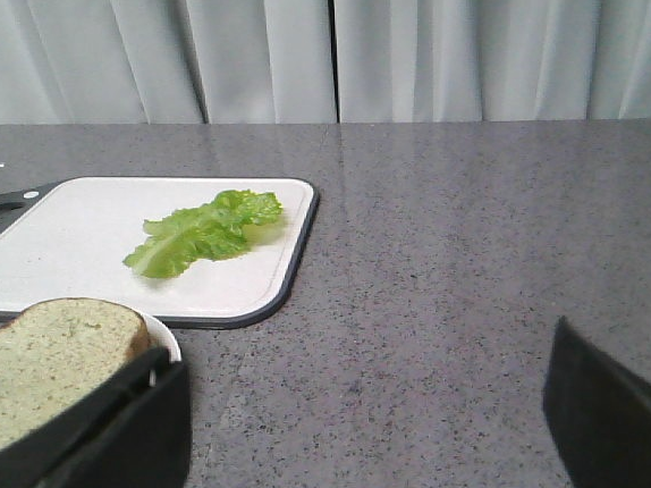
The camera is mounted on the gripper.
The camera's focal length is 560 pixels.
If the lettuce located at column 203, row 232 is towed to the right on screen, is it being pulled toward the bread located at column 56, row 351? no
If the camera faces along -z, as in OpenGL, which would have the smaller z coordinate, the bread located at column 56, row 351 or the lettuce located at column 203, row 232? the lettuce
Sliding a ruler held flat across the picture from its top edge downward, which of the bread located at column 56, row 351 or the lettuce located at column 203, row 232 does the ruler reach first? the lettuce
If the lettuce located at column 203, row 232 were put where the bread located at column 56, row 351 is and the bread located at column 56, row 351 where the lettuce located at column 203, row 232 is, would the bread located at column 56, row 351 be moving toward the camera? no
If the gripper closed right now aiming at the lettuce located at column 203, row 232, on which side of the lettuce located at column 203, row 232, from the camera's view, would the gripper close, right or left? right
